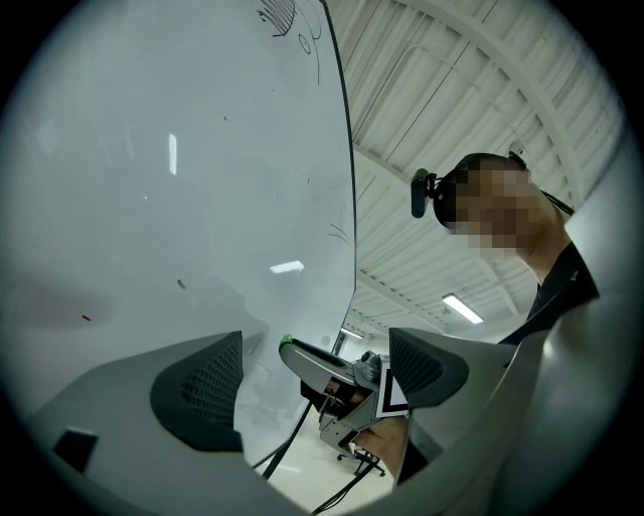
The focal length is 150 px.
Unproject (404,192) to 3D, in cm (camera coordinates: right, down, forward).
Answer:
(81.9, -64.2, 132.8)

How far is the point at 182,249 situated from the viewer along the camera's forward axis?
8.9 cm

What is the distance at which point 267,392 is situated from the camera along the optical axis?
221 millimetres

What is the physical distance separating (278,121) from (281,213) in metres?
0.113

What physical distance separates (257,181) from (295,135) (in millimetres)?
98

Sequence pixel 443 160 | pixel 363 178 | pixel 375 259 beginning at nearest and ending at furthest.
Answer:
pixel 443 160 → pixel 363 178 → pixel 375 259

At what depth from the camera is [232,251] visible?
0.437 feet

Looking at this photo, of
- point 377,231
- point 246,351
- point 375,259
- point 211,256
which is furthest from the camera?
point 375,259

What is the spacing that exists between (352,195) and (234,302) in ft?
1.524

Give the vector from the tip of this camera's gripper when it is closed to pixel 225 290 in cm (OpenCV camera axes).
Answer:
(-10.0, -2.1, 2.2)

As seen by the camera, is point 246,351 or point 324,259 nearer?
point 246,351

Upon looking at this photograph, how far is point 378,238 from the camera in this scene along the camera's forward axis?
2.095 metres

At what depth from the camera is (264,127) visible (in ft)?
0.412

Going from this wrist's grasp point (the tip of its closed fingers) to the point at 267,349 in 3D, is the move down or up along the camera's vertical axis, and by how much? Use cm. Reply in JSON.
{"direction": "down", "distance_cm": 8.8}

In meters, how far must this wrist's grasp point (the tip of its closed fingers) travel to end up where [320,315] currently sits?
0.325

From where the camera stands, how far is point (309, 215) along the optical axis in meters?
0.252

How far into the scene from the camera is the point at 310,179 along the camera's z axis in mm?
231

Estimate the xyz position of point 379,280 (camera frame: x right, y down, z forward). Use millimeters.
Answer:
(1128, 441, 2792)

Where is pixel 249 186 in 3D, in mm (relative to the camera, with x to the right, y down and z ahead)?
(-71, -70, 133)

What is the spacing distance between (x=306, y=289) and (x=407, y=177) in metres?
1.641

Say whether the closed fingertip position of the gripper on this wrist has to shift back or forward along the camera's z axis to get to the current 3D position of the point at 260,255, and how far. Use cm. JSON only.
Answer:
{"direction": "forward", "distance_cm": 5.8}

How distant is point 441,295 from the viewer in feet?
7.659

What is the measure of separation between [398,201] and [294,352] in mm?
1844

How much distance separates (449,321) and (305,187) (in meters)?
4.298

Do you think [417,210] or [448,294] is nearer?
[417,210]

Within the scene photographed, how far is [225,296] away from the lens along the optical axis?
0.133 meters
